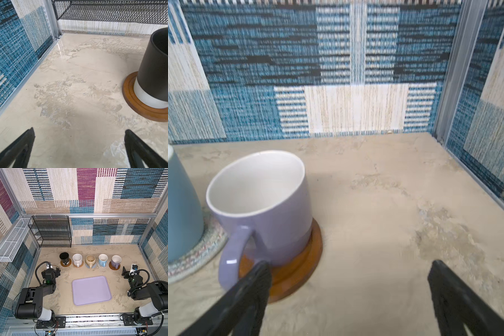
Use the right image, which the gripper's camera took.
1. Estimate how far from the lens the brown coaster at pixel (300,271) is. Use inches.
Around 7.8 inches.
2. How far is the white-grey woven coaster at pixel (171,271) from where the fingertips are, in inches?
Around 8.9 inches to the white-grey woven coaster at pixel (171,271).
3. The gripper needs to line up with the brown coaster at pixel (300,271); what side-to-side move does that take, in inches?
About 2.0 inches to the left.
